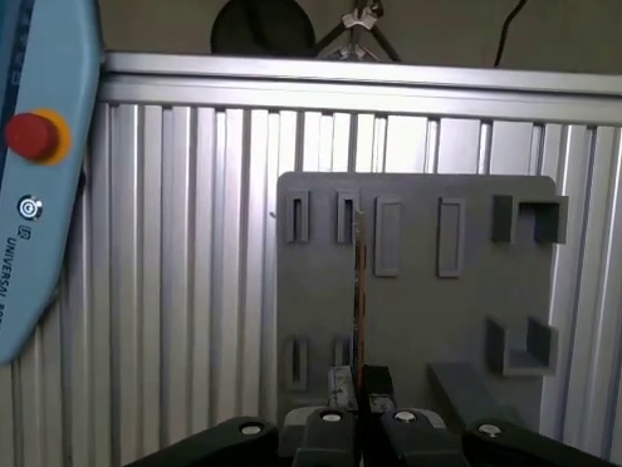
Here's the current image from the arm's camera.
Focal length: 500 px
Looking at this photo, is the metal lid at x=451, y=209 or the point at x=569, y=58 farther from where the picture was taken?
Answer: Not in frame.
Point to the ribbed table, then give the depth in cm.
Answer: x=192, y=259, 38.3 cm
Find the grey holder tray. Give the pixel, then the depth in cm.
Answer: x=419, y=320, 37.5 cm
